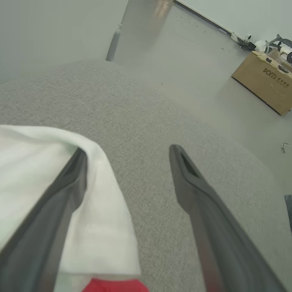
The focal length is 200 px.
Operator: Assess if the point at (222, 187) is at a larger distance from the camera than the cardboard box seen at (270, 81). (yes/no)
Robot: No
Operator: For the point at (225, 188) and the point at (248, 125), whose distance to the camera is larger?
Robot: The point at (248, 125)
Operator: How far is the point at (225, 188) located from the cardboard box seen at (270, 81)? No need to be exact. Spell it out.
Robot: One hundred sixty-eight centimetres
